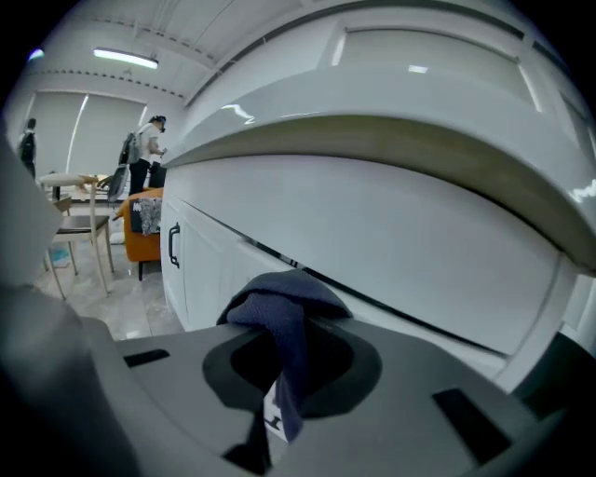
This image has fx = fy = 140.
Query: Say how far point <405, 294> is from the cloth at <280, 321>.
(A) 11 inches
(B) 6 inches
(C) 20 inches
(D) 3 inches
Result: (D)
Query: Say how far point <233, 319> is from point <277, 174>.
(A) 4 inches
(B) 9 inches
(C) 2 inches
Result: (A)
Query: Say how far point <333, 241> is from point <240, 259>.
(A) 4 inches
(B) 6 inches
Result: (A)
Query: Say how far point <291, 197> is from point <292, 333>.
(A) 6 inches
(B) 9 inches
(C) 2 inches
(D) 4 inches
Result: (D)
